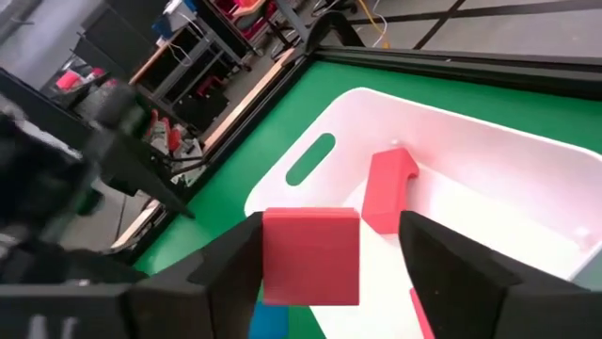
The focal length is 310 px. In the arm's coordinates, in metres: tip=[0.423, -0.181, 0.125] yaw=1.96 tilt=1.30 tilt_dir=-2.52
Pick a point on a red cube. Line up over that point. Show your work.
Red cube: pixel (310, 256)
Going straight down, the gripper lands at: (456, 328)
Gap right in the image ~ -0.002 m
Gap up in the image ~ -0.016 m (measured in the arm's xy plane; from this camera angle, the point appears above the landing spot)
Image right, in the arm's axes = (cos(yaw), sin(yaw)) = (cos(1.96), sin(1.96)) = (-0.379, 0.925)
Image up, in the arm's axes = (-sin(yaw), cos(yaw)) = (-0.925, -0.379)
Move = gap right * image right + gap up * image up = -0.002 * (-0.379, 0.925) + (-0.016) * (-0.925, -0.379) = (0.016, 0.004) m
New position = tip + move = (0.423, -0.181) + (0.016, 0.004) = (0.439, -0.177) m
Distance to move = sqrt(0.016**2 + 0.004**2) = 0.016 m
Lined up to begin with (within 0.02 m)? 0.016 < 0.02, so yes
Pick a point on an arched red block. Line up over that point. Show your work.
Arched red block: pixel (388, 191)
Going straight down, the gripper lands at: (456, 328)
Gap right in the image ~ -0.005 m
Gap up in the image ~ 0.085 m
Image right, in the arm's axes = (cos(yaw), sin(yaw)) = (cos(1.96), sin(1.96)) = (-0.379, 0.925)
Image up, in the arm's axes = (-sin(yaw), cos(yaw)) = (-0.925, -0.379)
Move = gap right * image right + gap up * image up = -0.005 * (-0.379, 0.925) + 0.085 * (-0.925, -0.379) = (-0.077, -0.037) m
New position = tip + move = (0.423, -0.181) + (-0.077, -0.037) = (0.346, -0.218) m
Distance to move = sqrt((-0.077)**2 + (-0.037)**2) = 0.085 m
Lined up to begin with (within 0.02 m)? 0.085 >= 0.02, so no
